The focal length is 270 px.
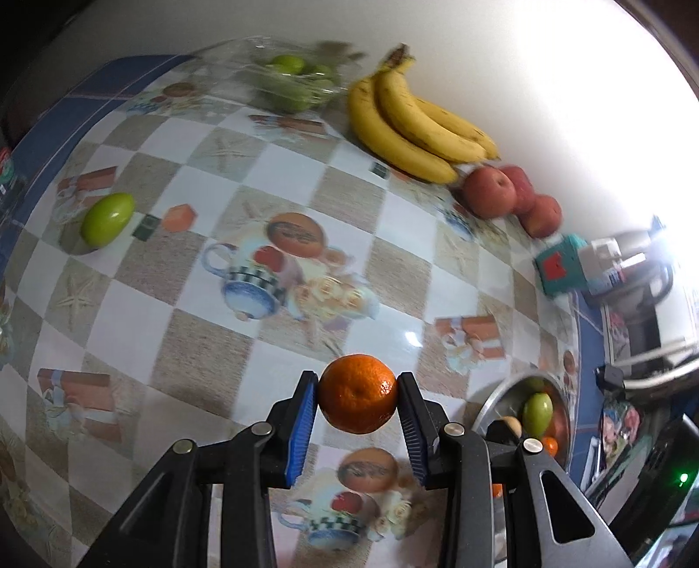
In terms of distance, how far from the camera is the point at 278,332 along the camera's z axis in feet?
0.630

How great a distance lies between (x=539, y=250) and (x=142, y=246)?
54.3 cm

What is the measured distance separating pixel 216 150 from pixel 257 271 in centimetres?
14.2

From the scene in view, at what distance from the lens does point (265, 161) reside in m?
0.224

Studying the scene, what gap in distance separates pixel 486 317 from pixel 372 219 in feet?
0.536

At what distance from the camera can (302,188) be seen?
0.231 m

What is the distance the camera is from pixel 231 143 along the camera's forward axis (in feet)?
0.705

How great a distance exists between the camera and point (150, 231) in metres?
0.170

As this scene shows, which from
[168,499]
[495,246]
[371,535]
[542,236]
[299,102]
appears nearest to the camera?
[168,499]

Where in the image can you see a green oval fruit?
(108, 218)

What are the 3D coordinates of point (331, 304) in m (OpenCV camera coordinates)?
(-0.018, -0.003, 0.213)

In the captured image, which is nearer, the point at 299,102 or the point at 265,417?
the point at 265,417

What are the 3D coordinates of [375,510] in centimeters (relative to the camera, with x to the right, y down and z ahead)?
(1.8, 16.7, 17.5)

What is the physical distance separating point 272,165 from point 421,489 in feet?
1.092

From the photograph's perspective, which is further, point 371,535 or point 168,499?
point 371,535

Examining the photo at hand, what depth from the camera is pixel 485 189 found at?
282mm

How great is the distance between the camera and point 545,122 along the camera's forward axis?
0.266 m

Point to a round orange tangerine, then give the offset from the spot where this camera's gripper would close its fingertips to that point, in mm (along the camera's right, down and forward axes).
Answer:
[357,394], offset (2, 0, -28)

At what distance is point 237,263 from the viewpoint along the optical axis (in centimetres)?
19.3
